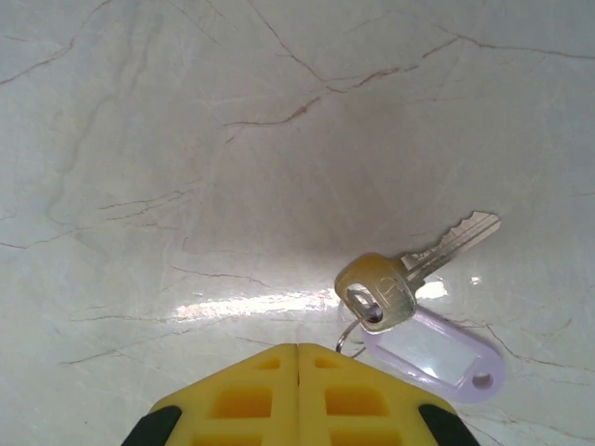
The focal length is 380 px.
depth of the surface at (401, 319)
That's 4.7 inches.
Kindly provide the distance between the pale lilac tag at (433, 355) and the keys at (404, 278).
They're about 1.1 inches apart.
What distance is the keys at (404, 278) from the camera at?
Maybe 4.7 inches.
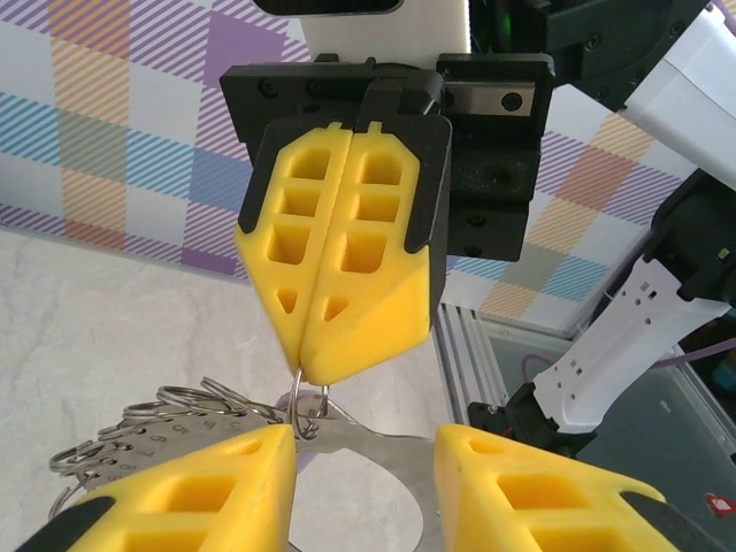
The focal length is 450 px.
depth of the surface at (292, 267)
That's 4.2 inches.
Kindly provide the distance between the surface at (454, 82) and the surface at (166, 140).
They're about 22.8 inches apart.
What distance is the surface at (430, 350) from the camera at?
Maybe 28.1 inches.
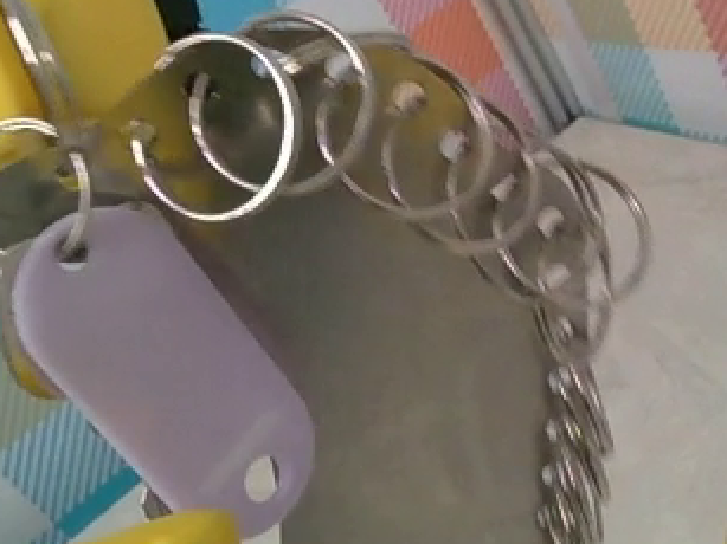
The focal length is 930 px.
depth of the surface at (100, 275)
That's 5.0 inches.
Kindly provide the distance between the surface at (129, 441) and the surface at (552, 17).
They're about 33.2 inches apart.
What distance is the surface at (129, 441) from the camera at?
Maybe 5.0 inches.
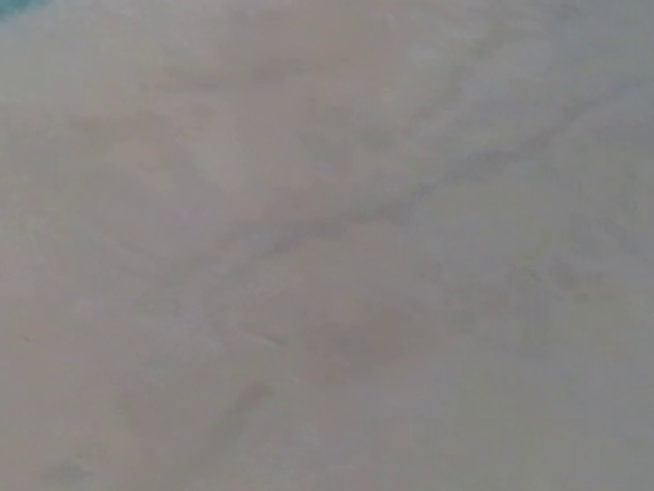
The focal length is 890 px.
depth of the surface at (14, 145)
That's 15.3 inches.
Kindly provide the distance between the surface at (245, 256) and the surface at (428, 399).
They're about 3.5 inches apart.
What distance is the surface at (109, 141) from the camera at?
Maybe 15.1 inches.
